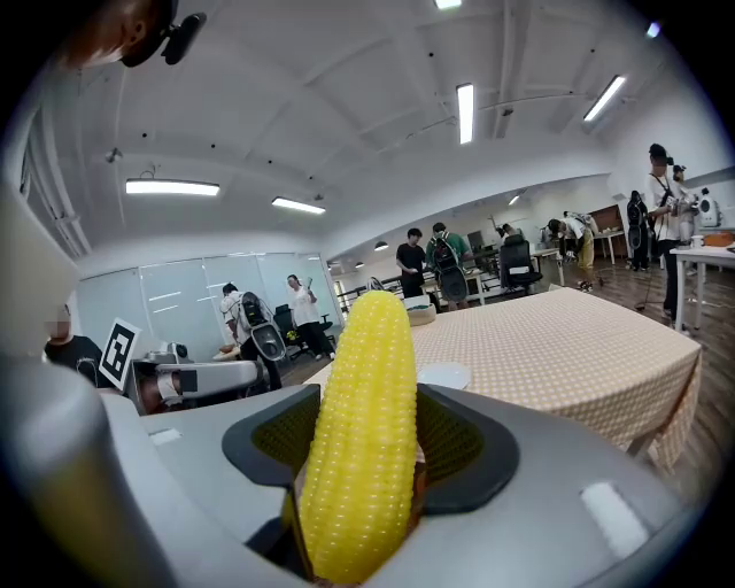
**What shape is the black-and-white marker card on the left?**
Roughly square

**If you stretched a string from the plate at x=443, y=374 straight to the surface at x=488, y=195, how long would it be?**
4.07 m.

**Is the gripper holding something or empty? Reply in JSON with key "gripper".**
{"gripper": "holding something"}

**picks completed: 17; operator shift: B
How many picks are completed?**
17 picks

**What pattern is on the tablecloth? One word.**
Checked

